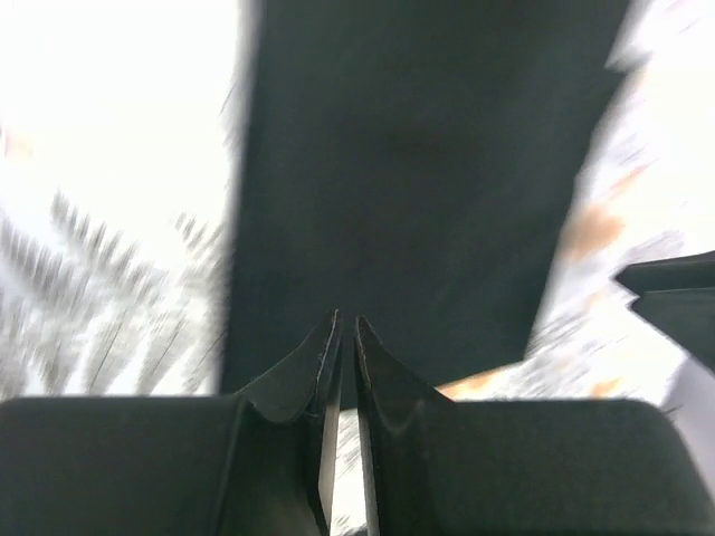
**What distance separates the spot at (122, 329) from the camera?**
180 mm

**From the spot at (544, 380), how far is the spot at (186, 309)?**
338 mm

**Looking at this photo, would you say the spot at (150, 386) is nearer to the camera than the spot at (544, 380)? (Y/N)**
Y

